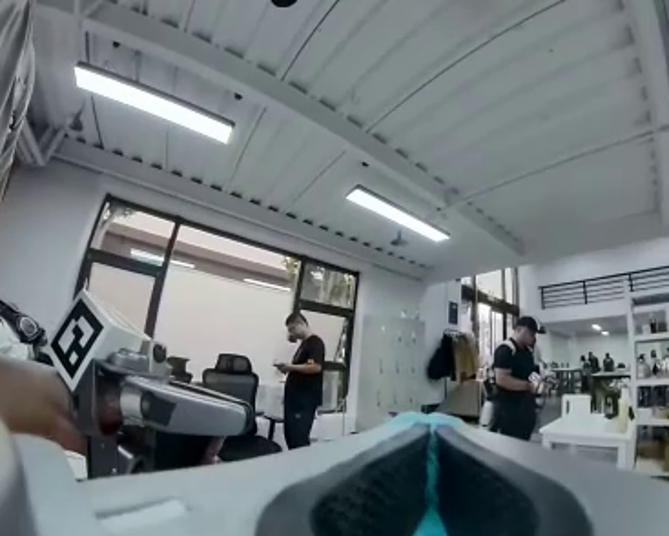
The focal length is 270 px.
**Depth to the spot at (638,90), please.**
roughly 88.3 centimetres

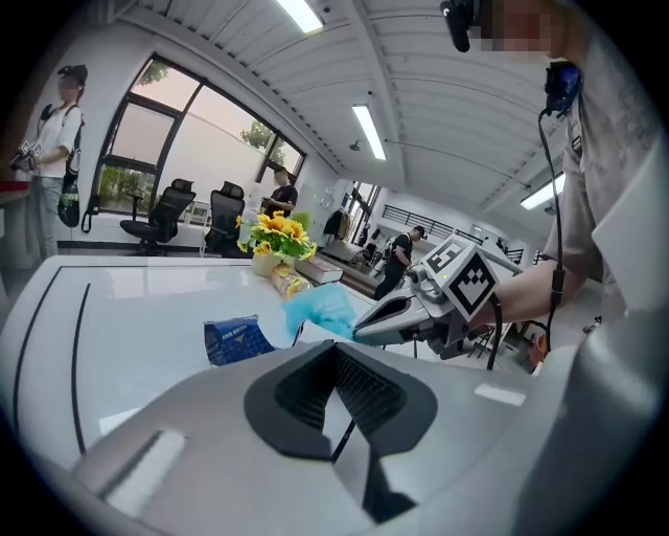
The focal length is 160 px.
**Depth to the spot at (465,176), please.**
roughly 217.2 centimetres

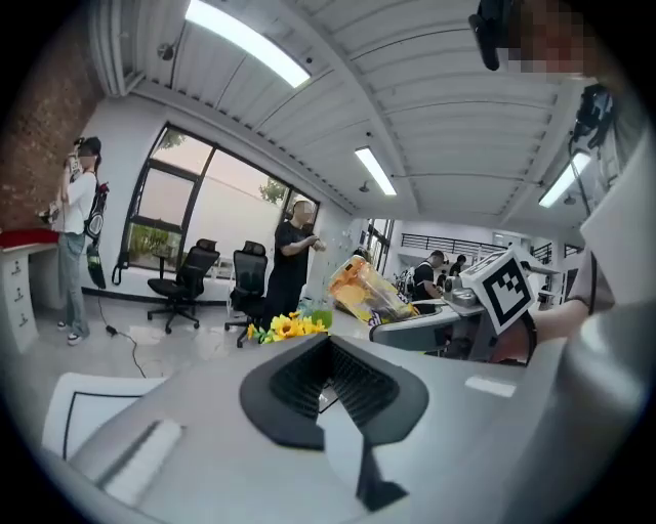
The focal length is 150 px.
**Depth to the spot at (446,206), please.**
roughly 289.7 centimetres

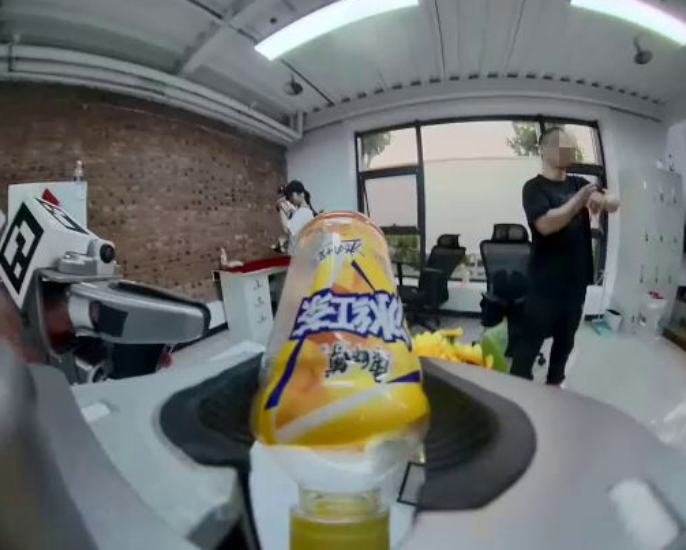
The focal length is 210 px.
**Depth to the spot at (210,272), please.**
roughly 212.1 centimetres

